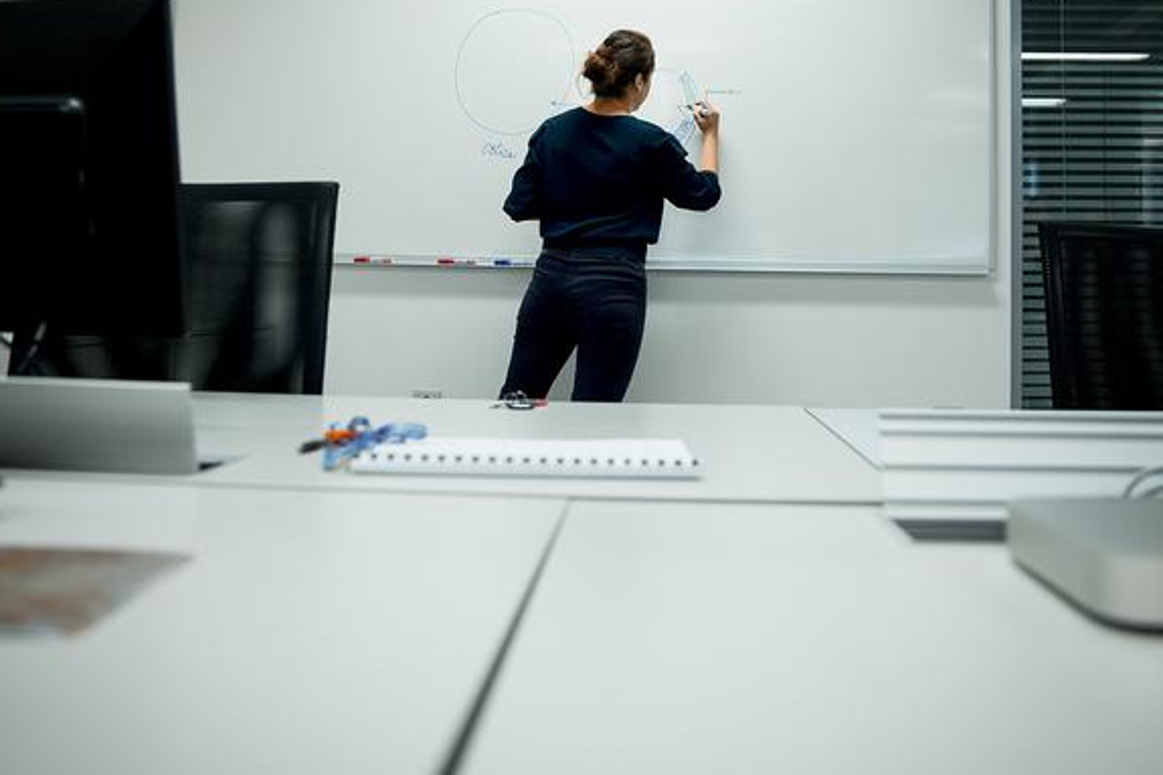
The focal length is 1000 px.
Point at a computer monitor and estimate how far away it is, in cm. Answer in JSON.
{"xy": [73, 170], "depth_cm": 106.7}
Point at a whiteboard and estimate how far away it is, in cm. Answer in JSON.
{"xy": [514, 39], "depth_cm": 287.7}
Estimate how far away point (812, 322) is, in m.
2.821
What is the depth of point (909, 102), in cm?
278.3
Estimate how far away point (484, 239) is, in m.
2.877
